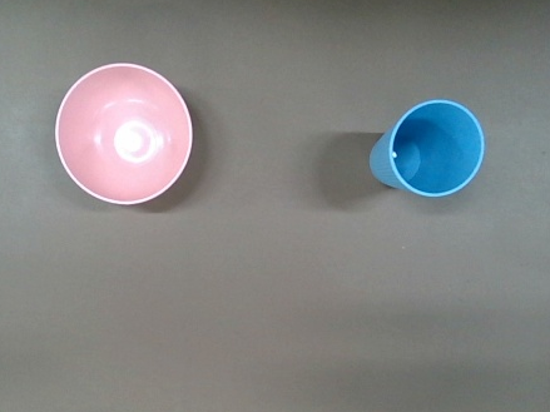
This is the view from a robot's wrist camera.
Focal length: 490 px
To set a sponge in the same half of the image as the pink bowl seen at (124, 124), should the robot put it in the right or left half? left
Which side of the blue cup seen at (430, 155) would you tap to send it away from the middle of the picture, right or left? left
